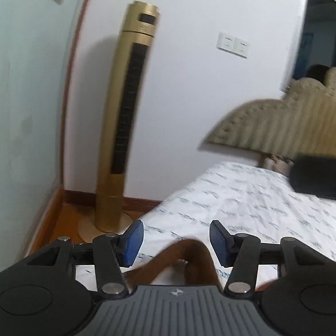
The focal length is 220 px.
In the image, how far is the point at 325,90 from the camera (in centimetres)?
105.0

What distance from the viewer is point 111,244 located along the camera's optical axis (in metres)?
0.096

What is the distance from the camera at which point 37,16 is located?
0.406 meters

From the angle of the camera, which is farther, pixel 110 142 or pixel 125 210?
pixel 125 210

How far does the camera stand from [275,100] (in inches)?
42.42

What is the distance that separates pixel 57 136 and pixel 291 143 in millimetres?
1324

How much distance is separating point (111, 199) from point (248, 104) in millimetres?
853

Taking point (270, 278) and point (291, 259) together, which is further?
point (270, 278)

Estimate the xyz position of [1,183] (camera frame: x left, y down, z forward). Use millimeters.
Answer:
(449, 40, 452)

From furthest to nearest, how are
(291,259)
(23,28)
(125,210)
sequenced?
1. (125,210)
2. (23,28)
3. (291,259)

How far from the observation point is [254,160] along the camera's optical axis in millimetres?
1233

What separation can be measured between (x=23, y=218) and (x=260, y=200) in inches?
29.73

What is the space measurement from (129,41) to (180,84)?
398 millimetres

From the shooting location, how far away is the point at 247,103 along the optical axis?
107.8cm

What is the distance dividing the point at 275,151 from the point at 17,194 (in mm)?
1298

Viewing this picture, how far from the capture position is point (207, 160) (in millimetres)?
1196

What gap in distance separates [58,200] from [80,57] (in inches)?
28.96

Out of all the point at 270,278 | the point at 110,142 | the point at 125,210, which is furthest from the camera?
the point at 125,210

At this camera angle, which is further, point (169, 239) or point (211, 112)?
point (211, 112)

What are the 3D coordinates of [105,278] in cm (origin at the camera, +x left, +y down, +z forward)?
(2.2, 3.8, 6.5)

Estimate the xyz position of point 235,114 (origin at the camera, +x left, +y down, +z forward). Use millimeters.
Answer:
(-350, -285, 1069)

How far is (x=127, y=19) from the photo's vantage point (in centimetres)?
63.6

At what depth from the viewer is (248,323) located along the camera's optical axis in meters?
0.040
